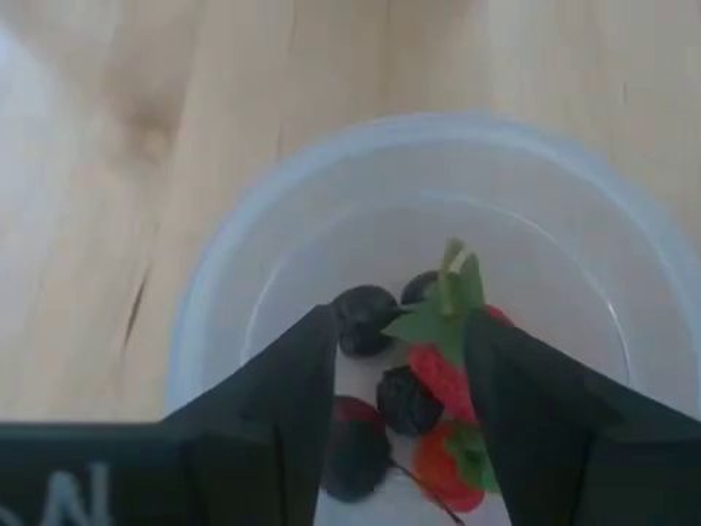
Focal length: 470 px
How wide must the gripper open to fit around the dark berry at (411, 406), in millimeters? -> 19 mm.
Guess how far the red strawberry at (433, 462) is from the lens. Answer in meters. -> 0.138 m.
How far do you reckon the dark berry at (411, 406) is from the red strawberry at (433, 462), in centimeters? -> 1.9 cm.
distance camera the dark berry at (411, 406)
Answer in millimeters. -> 135 mm.
